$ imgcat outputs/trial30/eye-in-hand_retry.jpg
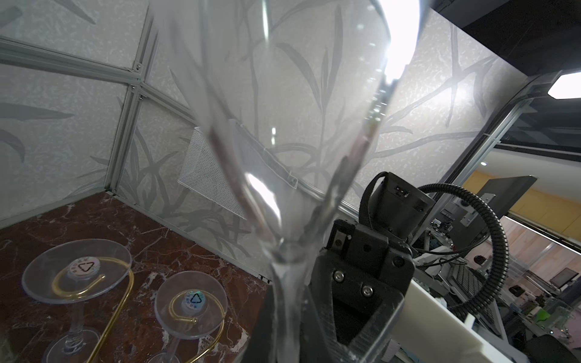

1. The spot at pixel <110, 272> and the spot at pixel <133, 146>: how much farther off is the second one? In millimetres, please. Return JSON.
{"value_mm": 534}
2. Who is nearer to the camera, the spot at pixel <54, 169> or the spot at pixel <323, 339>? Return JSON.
{"value": "spot at pixel <323, 339>"}
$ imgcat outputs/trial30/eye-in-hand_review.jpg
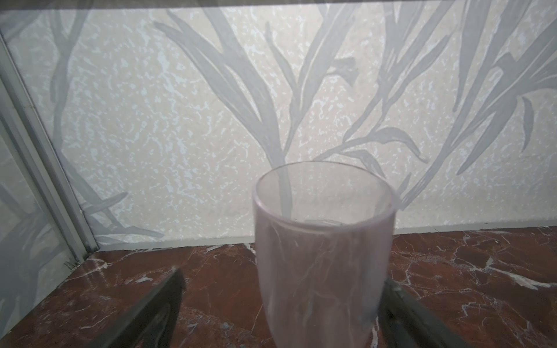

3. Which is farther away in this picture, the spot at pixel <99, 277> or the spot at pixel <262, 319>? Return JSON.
{"value": "spot at pixel <99, 277>"}
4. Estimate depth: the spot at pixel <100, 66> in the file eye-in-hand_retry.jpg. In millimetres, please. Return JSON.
{"value_mm": 529}
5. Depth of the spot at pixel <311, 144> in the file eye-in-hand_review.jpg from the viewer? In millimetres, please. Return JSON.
{"value_mm": 344}
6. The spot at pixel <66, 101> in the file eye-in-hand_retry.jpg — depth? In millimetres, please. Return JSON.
{"value_mm": 514}
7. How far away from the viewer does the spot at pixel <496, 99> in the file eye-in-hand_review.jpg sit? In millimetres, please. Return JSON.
{"value_mm": 327}
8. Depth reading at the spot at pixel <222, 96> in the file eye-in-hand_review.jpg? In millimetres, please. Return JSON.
{"value_mm": 312}
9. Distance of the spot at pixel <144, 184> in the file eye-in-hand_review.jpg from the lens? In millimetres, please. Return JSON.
{"value_mm": 358}
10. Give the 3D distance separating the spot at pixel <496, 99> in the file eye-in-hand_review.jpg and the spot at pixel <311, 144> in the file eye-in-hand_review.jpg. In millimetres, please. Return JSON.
{"value_mm": 315}
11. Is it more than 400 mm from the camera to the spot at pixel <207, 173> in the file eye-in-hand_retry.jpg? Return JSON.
{"value": true}
